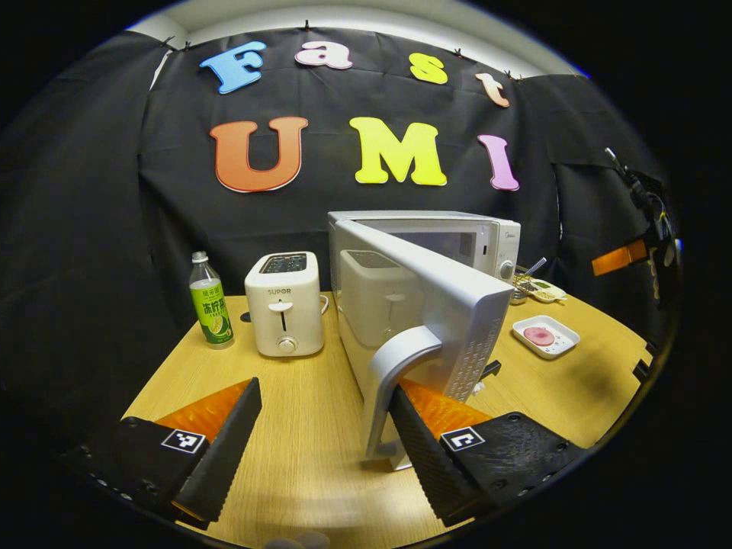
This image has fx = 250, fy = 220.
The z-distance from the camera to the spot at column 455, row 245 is 0.539 metres.
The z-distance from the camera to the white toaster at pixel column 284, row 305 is 0.336 metres.
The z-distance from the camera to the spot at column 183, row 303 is 0.616 metres.
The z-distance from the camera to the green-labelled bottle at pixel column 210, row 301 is 0.348 metres.
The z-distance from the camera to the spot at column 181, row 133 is 0.467 metres.
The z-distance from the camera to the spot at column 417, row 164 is 0.763 metres.
